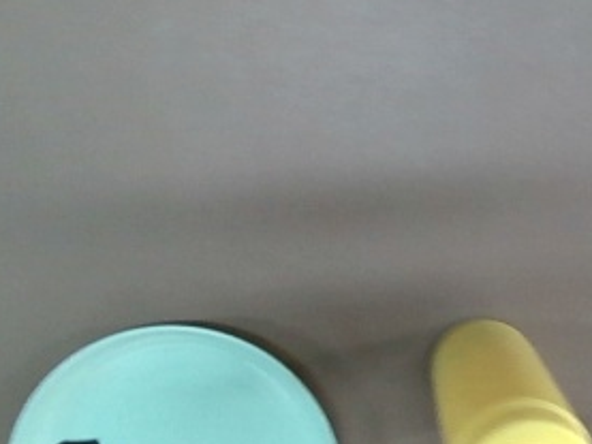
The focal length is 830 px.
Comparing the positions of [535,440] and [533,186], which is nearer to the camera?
[535,440]

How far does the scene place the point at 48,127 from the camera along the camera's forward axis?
0.52 m

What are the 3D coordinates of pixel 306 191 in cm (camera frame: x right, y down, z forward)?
(0.8, -1.9, 50.7)

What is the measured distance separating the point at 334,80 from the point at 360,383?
0.617 ft

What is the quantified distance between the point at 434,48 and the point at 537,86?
0.218 feet

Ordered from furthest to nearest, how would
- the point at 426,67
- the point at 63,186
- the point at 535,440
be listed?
the point at 63,186, the point at 426,67, the point at 535,440

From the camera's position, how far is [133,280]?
52.5 cm

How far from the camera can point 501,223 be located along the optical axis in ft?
1.63

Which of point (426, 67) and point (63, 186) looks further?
point (63, 186)

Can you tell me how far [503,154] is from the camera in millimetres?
491

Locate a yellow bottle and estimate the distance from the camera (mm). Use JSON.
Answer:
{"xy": [513, 438], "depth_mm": 348}

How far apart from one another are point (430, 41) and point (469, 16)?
0.091ft

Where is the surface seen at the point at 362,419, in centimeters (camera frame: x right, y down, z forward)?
(4.3, 12.3, 52.5)

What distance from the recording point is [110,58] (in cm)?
50.7

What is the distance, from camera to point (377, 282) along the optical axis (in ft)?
1.68

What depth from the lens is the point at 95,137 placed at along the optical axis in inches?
20.27

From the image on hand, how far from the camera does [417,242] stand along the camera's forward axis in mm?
504

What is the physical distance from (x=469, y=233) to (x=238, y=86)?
0.544ft
